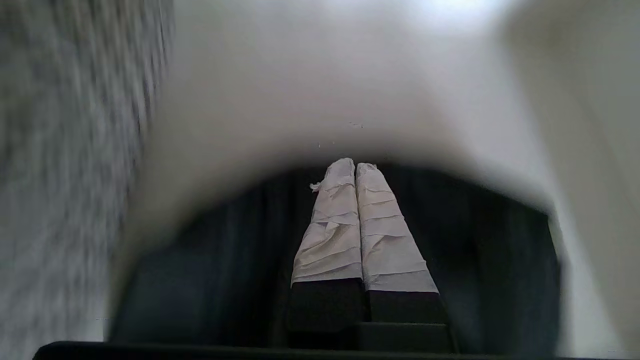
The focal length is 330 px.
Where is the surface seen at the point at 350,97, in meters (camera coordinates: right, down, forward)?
(0.040, -0.111, 0.407)

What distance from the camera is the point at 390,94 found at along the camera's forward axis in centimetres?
42.9

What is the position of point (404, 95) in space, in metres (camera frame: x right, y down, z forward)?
(0.116, -0.121, 0.435)

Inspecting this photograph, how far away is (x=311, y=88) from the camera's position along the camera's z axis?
38.6 centimetres

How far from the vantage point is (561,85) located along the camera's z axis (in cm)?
50.5

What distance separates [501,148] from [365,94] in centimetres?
22.4

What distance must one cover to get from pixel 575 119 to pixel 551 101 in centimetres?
5.1

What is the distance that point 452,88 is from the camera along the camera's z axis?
0.452 m

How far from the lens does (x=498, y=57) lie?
1.423 feet

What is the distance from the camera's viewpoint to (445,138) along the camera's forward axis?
0.445 m

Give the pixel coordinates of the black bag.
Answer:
(200, 280)

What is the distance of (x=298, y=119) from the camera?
37.1cm

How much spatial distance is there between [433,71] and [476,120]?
10.1cm

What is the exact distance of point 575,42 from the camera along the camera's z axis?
438mm

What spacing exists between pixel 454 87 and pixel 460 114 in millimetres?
39
